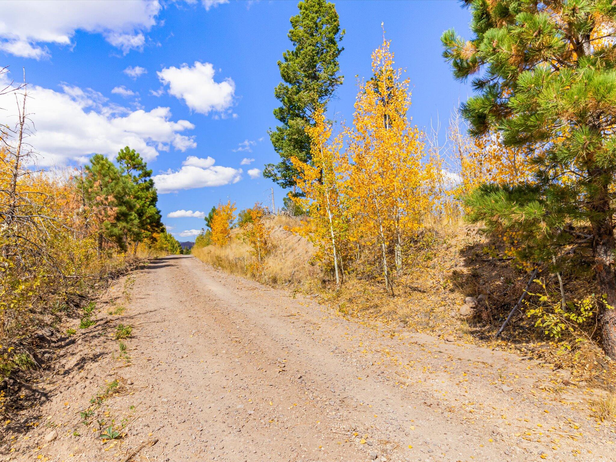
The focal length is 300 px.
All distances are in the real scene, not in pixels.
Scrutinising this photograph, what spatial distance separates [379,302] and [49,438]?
762 centimetres

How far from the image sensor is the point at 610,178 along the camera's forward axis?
421 centimetres

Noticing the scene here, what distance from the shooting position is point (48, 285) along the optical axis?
751 centimetres

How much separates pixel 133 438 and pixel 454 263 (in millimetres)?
9532

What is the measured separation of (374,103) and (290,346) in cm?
768

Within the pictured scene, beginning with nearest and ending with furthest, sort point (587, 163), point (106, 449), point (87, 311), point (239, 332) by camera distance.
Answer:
point (106, 449)
point (587, 163)
point (239, 332)
point (87, 311)

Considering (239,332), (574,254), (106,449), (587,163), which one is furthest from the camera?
(239,332)

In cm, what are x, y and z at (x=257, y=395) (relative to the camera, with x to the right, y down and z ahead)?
(-75, 244, 439)

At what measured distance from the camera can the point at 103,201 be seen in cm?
1709

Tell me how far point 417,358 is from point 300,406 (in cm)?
261

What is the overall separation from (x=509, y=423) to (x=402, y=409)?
1219 mm

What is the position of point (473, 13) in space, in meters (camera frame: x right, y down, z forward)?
(3.31, -4.35, 5.91)

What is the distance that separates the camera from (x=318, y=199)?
11.1m

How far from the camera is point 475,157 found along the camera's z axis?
27.3 feet

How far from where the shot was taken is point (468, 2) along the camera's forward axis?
6.13 m

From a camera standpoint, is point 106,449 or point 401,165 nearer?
point 106,449

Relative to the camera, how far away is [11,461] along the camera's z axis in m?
3.40

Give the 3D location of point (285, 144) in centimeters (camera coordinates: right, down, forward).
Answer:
(-145, -559, 1916)

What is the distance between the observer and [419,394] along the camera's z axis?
4.29 metres

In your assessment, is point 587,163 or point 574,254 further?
point 574,254

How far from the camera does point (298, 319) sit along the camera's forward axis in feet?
26.7

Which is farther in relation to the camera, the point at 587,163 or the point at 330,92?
the point at 330,92

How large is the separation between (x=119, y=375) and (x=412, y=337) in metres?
5.85
